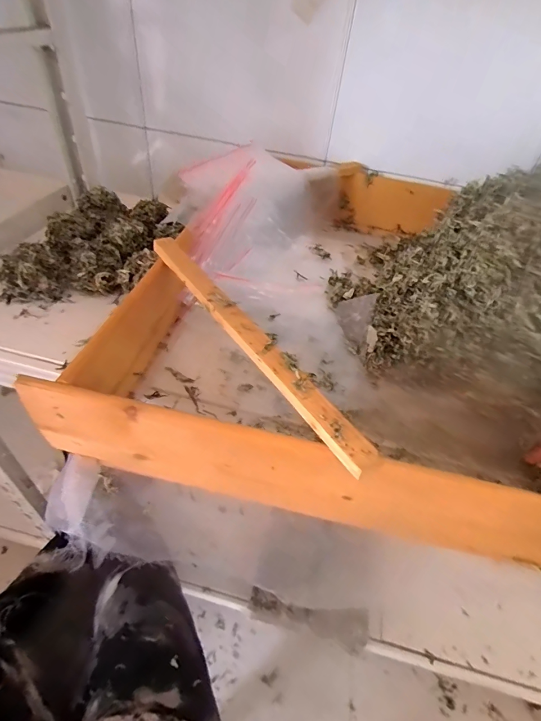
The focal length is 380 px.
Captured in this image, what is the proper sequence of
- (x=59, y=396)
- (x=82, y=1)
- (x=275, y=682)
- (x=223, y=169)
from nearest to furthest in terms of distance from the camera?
(x=59, y=396) < (x=223, y=169) < (x=82, y=1) < (x=275, y=682)

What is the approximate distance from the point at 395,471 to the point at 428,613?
0.825 meters

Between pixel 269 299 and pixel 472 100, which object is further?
pixel 472 100

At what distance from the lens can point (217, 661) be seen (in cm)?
83.3

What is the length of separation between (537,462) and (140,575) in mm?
532

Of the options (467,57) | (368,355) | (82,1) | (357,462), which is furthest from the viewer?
(467,57)

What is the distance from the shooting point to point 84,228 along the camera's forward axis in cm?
45.4

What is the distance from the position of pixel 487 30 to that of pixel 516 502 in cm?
66.7

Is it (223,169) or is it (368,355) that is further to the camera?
(223,169)

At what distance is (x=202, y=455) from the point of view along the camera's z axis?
262 mm

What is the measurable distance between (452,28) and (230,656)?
1227 mm

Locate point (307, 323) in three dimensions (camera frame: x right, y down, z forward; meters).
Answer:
(0.043, -0.043, 0.431)

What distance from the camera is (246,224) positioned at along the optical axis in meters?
0.446

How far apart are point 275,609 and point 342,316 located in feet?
2.004

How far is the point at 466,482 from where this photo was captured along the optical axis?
222 millimetres

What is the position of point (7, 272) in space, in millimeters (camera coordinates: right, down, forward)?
(-281, -94, 404)

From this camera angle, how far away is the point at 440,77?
580 mm

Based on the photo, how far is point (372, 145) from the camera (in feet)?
2.075

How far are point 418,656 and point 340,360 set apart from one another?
73.6 cm

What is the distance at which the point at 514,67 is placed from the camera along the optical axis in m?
0.566

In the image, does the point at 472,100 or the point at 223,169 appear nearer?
the point at 223,169

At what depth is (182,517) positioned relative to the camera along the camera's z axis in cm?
89.9

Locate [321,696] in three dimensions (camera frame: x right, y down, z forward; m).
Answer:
(0.110, 0.720, 0.812)
